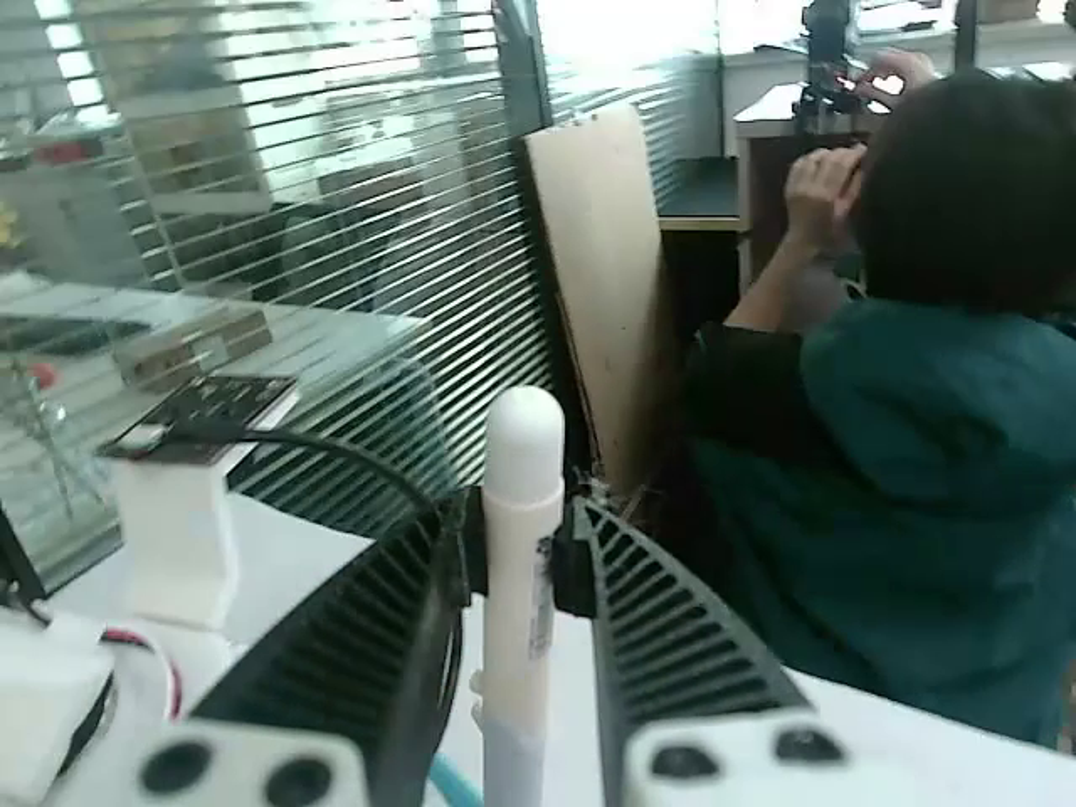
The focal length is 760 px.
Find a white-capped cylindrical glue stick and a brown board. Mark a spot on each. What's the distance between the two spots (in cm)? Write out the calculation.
White-capped cylindrical glue stick: pixel (525, 424), depth ≈ 12.3 cm
Brown board: pixel (589, 163), depth ≈ 119.7 cm
Gap in the image plane ≈ 37.5 cm
Depth gap = 119.7 − 12.3 = 107.4 cm
Distance = √(gap in the image plane² + depth gap²) = √(37.5² + 107.4²) = 113.8 cm
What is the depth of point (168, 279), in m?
0.742
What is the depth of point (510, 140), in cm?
109.6
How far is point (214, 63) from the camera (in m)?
0.749
